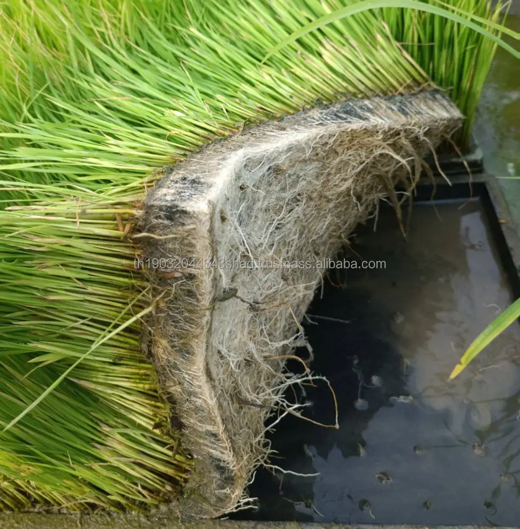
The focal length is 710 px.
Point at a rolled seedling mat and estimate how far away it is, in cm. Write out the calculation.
Pixel: (262, 265)
Edges: (173, 506), (348, 100)
Span in pixels = sqrt((348 - 173)^2 + (506 - 100)^2) = 442 px
True span ≈ 20.0 cm
Depth = focal length * true span / span in pixels = 710 * 20.0 / 442 = 32.1 cm
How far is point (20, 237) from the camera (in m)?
0.282
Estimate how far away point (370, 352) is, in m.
0.393
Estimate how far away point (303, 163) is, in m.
0.329
